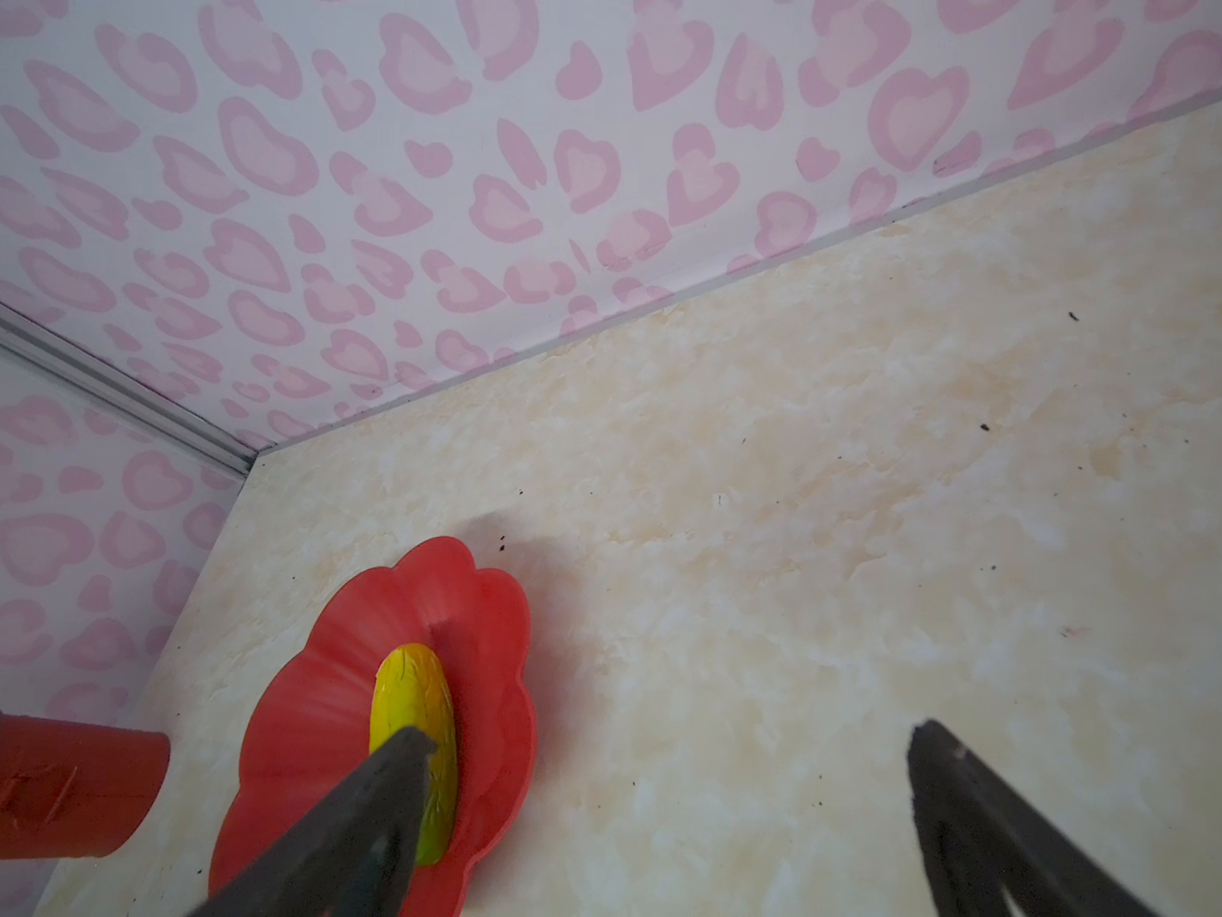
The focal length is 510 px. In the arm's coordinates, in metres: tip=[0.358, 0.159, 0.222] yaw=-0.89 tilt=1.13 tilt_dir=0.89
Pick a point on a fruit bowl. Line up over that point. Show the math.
Fruit bowl: pixel (451, 606)
Going straight down, the gripper lands at: (838, 813)
Gap right in the picture ≈ -0.261 m
Gap up in the picture ≈ 0.133 m
Picture right, in the arm's axes = (cos(yaw), sin(yaw)) = (cos(-0.89), sin(-0.89)) = (0.629, -0.777)
Picture up, in the arm's axes = (-sin(yaw), cos(yaw)) = (0.777, 0.629)
Move = gap right × picture right + gap up × picture up = -0.261 × (0.629, -0.777) + 0.133 × (0.777, 0.629) = (-0.061, 0.286) m
Goal = tip + move = (0.358, 0.159) + (-0.061, 0.286) = (0.297, 0.445) m
Length of the move = √((-0.061)² + 0.286²) = 0.292 m
Lined up before the move (within 0.02 m)? 0.292 ≥ 0.02, so no
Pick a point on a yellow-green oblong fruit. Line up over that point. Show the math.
Yellow-green oblong fruit: pixel (411, 689)
Going straight down, the gripper lands at: (838, 813)
Gap right in the picture ≈ -0.250 m
Gap up in the picture ≈ 0.068 m
Picture right, in the arm's axes = (cos(yaw), sin(yaw)) = (cos(-0.89), sin(-0.89)) = (0.629, -0.777)
Picture up, in the arm's axes = (-sin(yaw), cos(yaw)) = (0.777, 0.629)
Move = gap right × picture right + gap up × picture up = -0.250 × (0.629, -0.777) + 0.068 × (0.777, 0.629) = (-0.104, 0.237) m
Goal = tip + move = (0.358, 0.159) + (-0.104, 0.237) = (0.254, 0.396) m
Length of the move = √((-0.104)² + 0.237²) = 0.259 m
Lined up before the move (within 0.02 m)? 0.259 ≥ 0.02, so no
